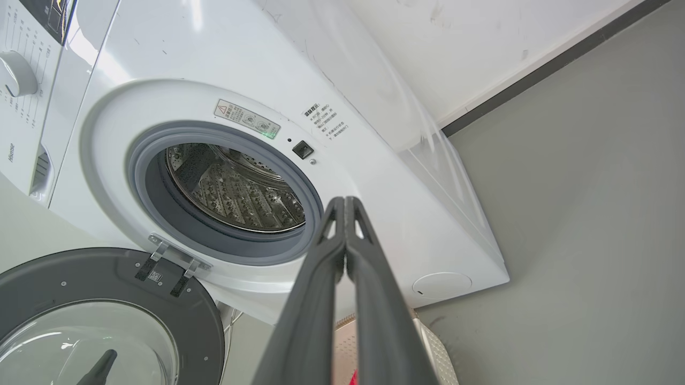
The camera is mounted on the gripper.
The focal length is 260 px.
How far is the door at [107, 267] from me, looking through this camera in cm? Answer: 48.1 cm
Range to point [246, 49] in cm? Answer: 26.8 cm
What's farther from the viewpoint: point [214, 73] or point [210, 124]? Answer: point [210, 124]
What's the range from the camera to point [218, 211] in cm? Answer: 65.1 cm
